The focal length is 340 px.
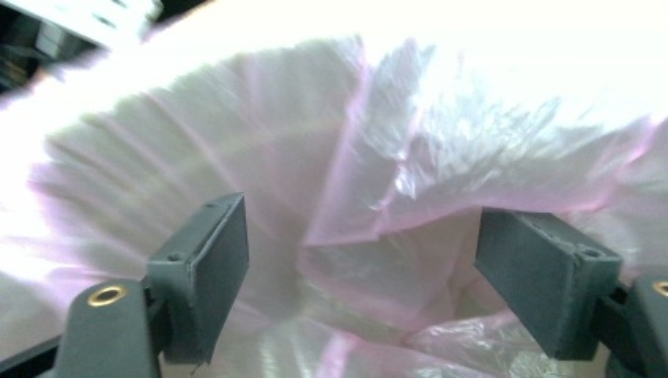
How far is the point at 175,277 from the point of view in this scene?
6.7cm

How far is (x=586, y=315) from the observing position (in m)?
0.069

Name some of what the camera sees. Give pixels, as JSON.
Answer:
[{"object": "pink liner", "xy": [410, 196]}]

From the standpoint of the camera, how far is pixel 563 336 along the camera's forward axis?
7.1cm
